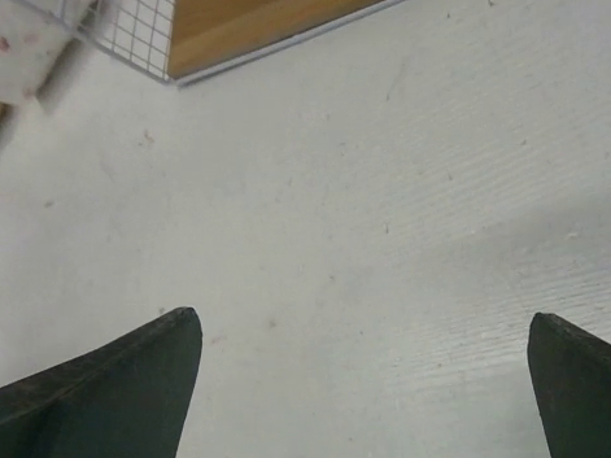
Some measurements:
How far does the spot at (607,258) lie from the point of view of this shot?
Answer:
20cm.
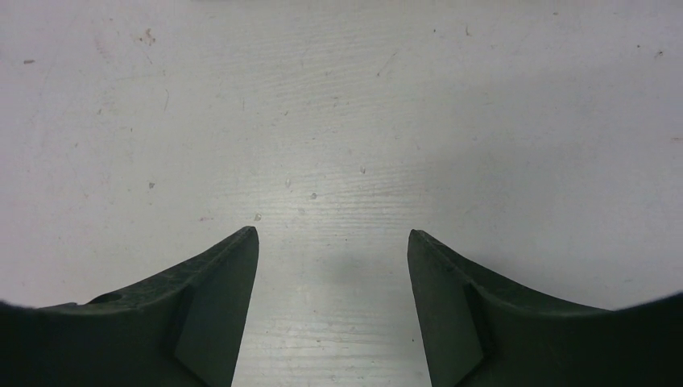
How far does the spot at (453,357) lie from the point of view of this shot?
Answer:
9cm.
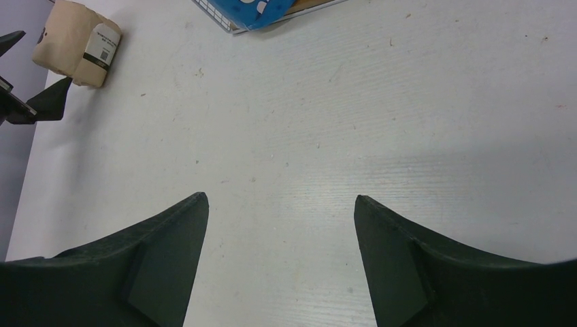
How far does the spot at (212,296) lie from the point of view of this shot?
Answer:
32cm.
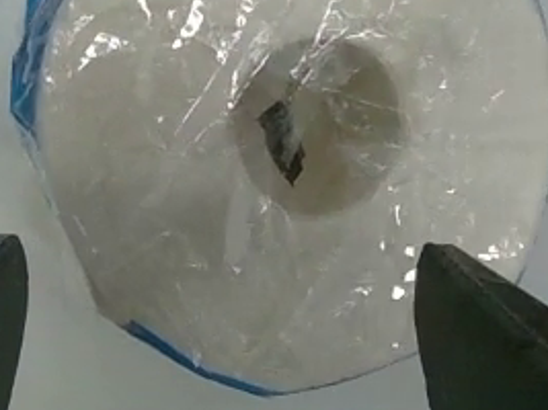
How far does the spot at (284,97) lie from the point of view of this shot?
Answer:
16cm.
